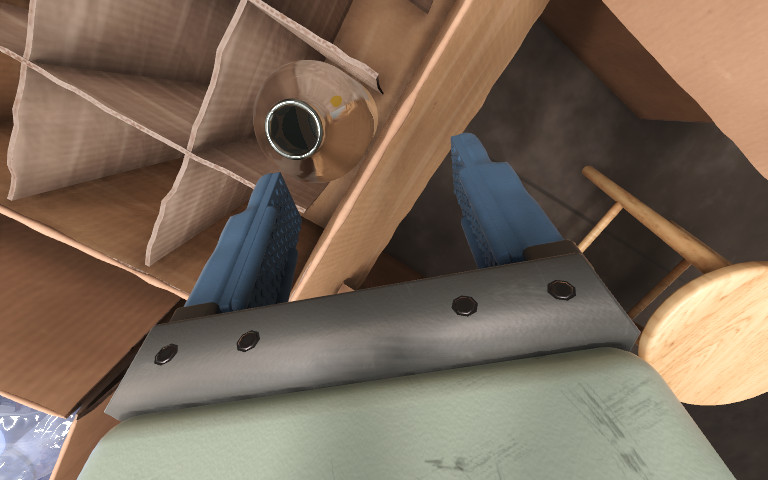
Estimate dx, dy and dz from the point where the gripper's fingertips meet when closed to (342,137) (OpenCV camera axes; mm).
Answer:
(-32, -67, 150)

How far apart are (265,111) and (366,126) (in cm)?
9.2

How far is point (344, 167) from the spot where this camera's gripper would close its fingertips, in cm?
18.1

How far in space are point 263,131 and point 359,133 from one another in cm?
8.9

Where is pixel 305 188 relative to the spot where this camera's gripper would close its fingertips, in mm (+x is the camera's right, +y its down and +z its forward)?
(-77, -27, 196)

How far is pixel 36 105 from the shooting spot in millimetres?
266

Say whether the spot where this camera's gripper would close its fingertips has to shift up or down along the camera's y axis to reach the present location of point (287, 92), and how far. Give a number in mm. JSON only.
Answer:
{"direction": "up", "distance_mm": 102}

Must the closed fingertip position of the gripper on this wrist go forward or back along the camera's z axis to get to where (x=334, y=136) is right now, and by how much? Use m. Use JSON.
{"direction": "forward", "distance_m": 0.146}

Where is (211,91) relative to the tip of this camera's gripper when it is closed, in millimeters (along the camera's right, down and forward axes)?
(-125, -86, 98)

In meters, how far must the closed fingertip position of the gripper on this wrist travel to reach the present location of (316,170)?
0.18

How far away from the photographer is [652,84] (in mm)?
676

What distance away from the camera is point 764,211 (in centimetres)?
92.5

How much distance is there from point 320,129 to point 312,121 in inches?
11.70

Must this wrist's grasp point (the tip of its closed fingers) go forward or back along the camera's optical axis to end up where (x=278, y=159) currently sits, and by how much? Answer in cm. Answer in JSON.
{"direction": "forward", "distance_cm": 16.3}

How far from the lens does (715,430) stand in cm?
125.4

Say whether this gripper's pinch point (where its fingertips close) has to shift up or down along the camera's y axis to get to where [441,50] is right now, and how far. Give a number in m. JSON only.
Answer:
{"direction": "up", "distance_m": 0.107}

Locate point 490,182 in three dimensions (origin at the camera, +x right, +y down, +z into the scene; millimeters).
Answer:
(34, -19, 106)

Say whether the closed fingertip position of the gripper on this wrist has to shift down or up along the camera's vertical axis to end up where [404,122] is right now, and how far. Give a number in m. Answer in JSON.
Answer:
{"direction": "up", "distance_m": 0.065}

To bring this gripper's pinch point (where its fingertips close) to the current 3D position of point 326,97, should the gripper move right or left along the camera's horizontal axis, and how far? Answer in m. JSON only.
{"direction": "left", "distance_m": 0.044}

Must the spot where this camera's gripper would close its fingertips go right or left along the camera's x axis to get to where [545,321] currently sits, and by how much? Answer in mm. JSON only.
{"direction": "right", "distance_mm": 34}
